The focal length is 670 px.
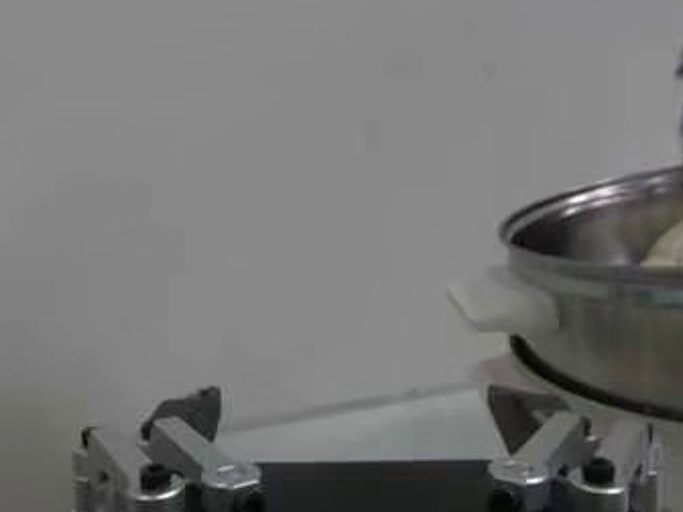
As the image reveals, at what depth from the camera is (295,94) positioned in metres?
0.65

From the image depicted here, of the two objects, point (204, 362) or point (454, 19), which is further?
point (204, 362)

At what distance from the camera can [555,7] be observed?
0.64m

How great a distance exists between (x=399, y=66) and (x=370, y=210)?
144mm

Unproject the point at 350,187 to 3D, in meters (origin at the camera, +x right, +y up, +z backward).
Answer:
(0.008, 0.069, -0.672)

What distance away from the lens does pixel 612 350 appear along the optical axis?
0.33 m

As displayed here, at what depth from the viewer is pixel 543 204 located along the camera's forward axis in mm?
483

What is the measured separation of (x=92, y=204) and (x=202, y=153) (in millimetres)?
122

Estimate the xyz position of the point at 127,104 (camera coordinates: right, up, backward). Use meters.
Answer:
(-0.209, 0.147, -0.639)

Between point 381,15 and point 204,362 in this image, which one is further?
point 204,362

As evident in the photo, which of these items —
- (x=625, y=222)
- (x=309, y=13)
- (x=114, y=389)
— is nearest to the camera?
(x=625, y=222)

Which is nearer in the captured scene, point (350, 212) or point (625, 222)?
point (625, 222)

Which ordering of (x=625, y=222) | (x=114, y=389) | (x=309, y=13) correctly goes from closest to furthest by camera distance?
(x=625, y=222), (x=309, y=13), (x=114, y=389)

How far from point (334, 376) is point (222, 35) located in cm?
36.5

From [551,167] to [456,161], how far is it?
9.7 cm

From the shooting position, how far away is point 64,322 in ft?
2.23

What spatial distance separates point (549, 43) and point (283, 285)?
0.36 m

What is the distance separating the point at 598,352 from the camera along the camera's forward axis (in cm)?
33.4

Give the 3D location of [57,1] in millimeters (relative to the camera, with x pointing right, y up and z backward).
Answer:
(-268, 240, -613)

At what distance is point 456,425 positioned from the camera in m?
0.65

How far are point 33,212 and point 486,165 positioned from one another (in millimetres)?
456

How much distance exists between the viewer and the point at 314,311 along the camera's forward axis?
2.291 ft

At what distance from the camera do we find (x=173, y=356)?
69.8 cm
